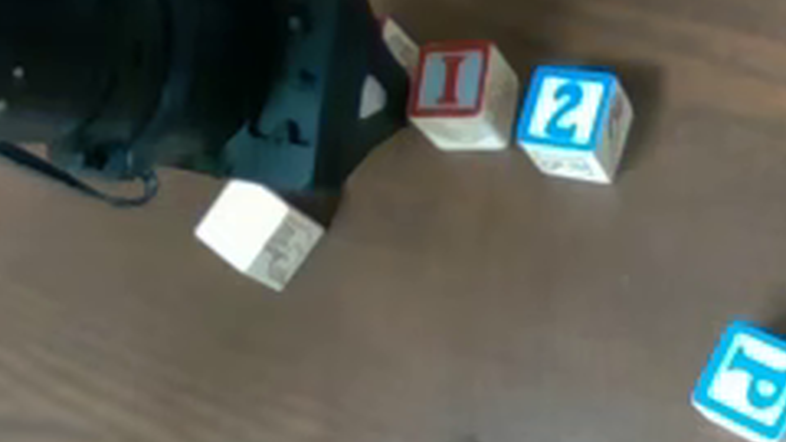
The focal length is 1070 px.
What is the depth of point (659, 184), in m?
0.382
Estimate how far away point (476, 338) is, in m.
0.392
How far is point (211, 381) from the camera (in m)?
0.425
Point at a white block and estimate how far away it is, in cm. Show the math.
Pixel: (257, 230)
Edge pixels: (217, 204), (300, 262)
Apparent size = √((300 - 217)² + (262 - 204)²) = 101 px
True size ≈ 3.8 cm
Distance = focal length · true size / apparent size = 1070 · 3.8 / 101 = 40.3 cm
